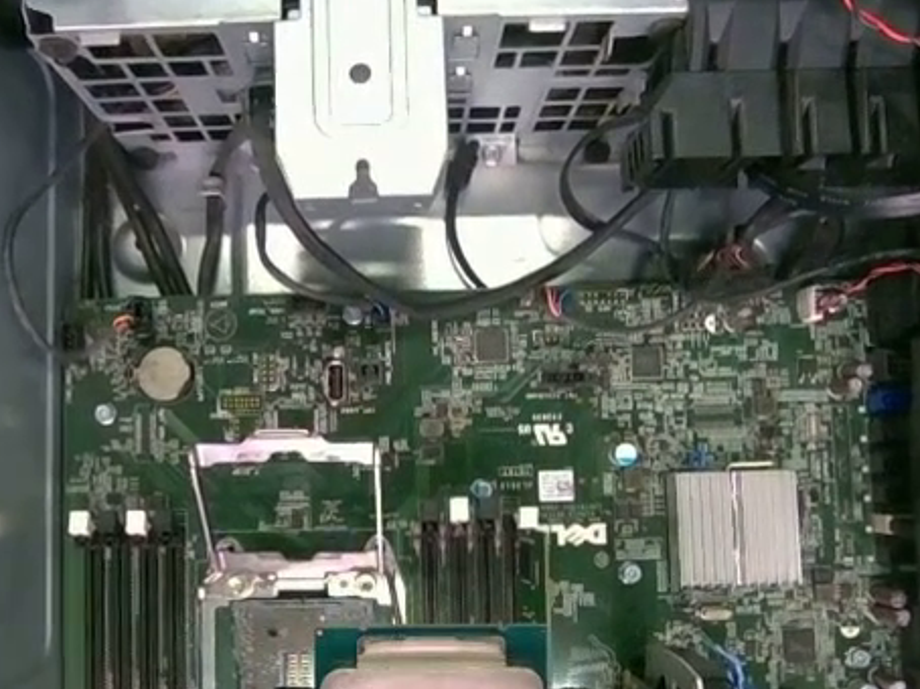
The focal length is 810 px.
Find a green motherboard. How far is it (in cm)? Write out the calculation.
Pixel: (554, 473)
Opposite edges: (68, 540), (875, 551)
Span in the image = sqrt((875 - 68)^2 + (551 - 540)^2) = 807 px
Actual span ≈ 29.5 cm
Depth = focal length * actual span / span in the image = 810 * 29.5 / 807 = 29.6 cm
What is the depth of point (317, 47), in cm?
22.7
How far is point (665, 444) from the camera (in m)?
0.299
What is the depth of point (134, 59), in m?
0.251
